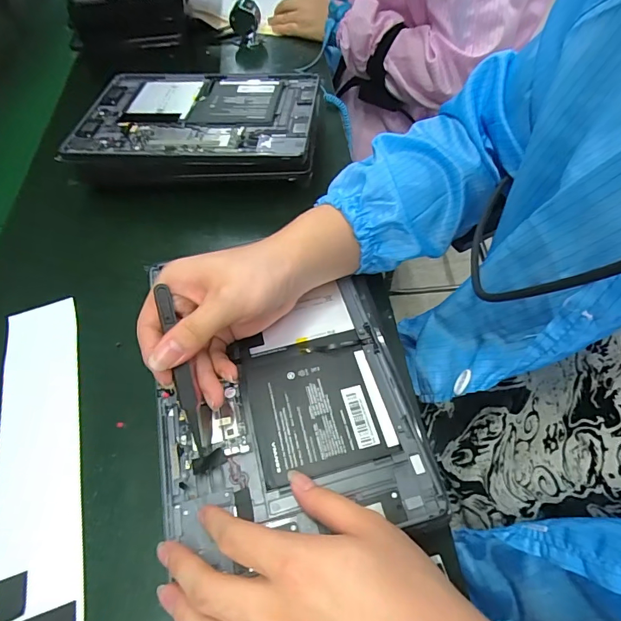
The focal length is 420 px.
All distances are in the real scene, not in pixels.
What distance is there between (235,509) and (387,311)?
19.7 centimetres

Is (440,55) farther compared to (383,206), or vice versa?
(440,55)

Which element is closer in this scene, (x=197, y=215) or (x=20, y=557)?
(x=20, y=557)

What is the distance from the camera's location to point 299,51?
655mm

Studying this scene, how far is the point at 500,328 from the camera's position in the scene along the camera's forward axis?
0.920ft

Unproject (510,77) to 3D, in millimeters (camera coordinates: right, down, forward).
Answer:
(146, -170, 307)

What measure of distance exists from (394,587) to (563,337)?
0.139 metres

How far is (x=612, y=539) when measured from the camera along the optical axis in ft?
0.588

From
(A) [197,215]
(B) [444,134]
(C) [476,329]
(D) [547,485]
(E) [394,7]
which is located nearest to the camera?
(D) [547,485]

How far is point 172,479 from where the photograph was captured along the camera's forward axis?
0.888 ft

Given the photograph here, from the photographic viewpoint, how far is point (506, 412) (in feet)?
0.944

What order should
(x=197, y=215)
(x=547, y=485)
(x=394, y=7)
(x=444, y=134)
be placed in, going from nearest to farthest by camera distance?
(x=547, y=485)
(x=444, y=134)
(x=197, y=215)
(x=394, y=7)

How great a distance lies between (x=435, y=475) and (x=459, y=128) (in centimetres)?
26.2

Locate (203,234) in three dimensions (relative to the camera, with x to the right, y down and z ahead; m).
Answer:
(-0.112, -0.079, 0.439)

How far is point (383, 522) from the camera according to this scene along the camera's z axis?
22.0 cm

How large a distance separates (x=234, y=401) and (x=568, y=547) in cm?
21.0

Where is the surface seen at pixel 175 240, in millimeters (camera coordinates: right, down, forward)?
(-141, -73, 438)

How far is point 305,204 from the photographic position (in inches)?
17.90

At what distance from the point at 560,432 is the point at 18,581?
1.119ft

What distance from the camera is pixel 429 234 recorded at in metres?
0.355

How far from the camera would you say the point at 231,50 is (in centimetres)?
67.5

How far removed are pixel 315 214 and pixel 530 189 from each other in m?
0.144

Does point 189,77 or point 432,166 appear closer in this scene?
point 432,166
